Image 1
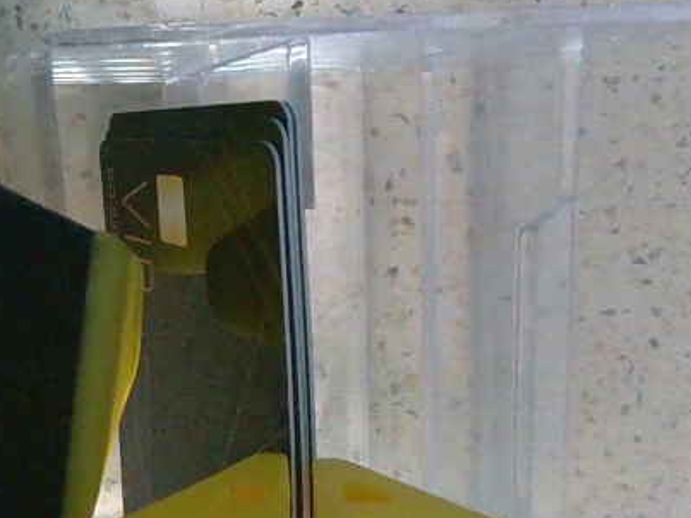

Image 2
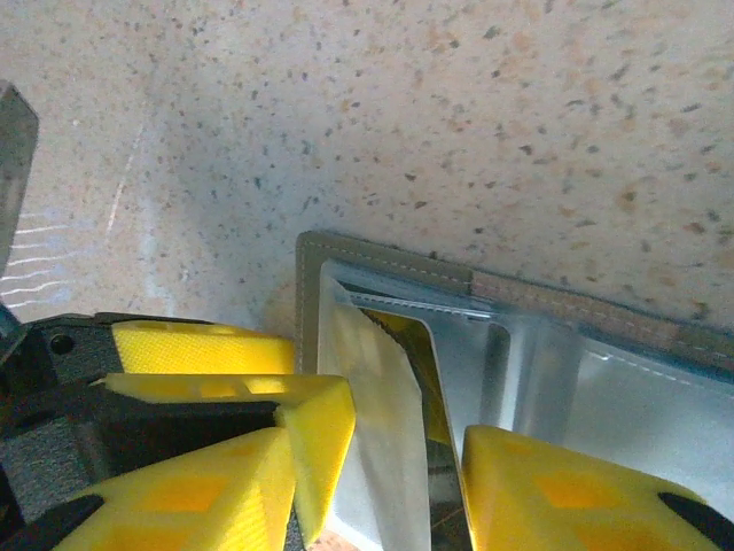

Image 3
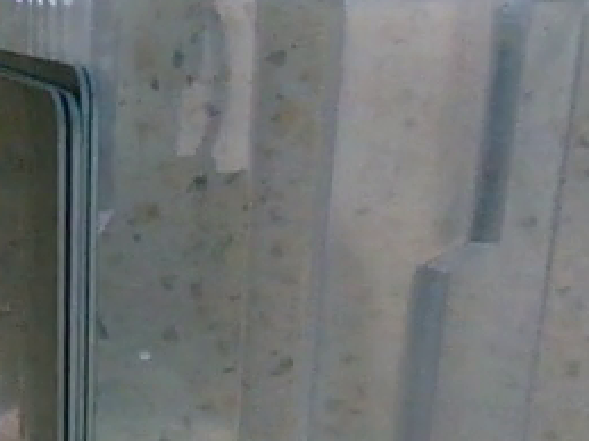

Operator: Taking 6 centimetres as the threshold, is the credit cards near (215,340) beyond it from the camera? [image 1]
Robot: yep
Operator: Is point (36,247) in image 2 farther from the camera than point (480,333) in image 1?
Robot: yep
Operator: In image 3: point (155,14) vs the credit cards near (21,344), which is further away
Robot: point (155,14)
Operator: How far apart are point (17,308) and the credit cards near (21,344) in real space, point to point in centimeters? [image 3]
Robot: 0.4 centimetres
